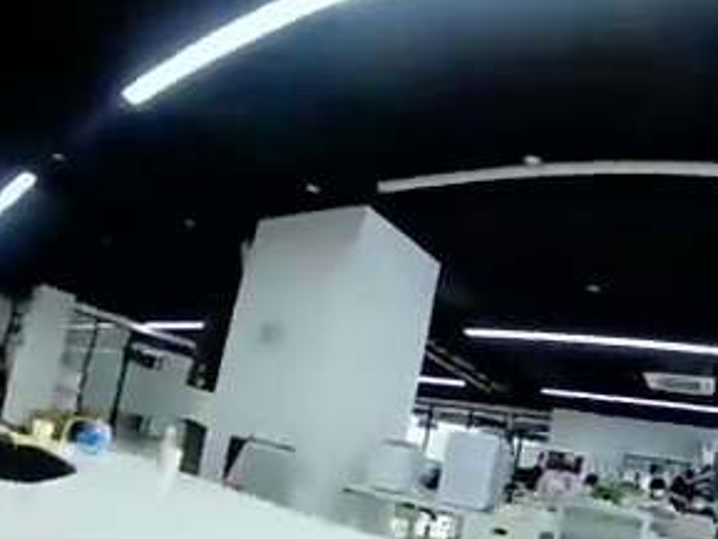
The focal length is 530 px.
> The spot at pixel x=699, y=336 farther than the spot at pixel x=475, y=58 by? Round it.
1.8 m.
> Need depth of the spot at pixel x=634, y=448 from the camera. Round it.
4.9 m.
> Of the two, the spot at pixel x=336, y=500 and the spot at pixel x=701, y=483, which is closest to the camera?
The spot at pixel x=336, y=500.
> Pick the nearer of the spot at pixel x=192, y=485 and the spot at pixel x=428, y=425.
The spot at pixel x=192, y=485.
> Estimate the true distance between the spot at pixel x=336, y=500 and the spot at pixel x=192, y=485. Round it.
1.9 m.
